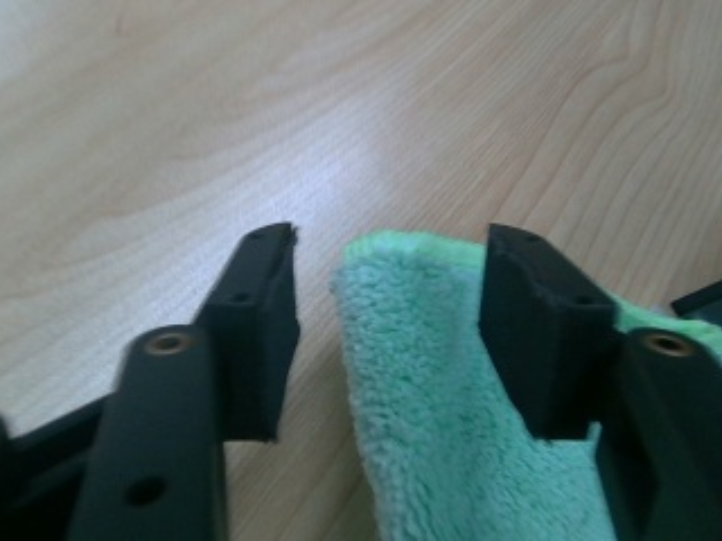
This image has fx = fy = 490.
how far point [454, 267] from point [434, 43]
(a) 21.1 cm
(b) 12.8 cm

(b) 12.8 cm

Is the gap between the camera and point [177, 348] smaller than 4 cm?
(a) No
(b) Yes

(a) No

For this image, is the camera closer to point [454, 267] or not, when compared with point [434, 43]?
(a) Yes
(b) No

(a) Yes

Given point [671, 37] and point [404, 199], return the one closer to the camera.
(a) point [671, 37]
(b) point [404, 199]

(b) point [404, 199]

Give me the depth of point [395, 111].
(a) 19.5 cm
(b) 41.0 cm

(a) 19.5 cm

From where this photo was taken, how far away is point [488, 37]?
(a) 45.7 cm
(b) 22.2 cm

(b) 22.2 cm

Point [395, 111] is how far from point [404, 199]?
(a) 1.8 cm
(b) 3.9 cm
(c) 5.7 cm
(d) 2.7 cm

(b) 3.9 cm

